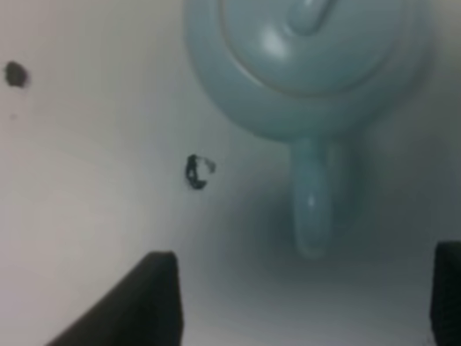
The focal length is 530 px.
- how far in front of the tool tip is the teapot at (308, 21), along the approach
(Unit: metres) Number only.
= 0.033
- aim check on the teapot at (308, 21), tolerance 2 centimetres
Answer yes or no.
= no
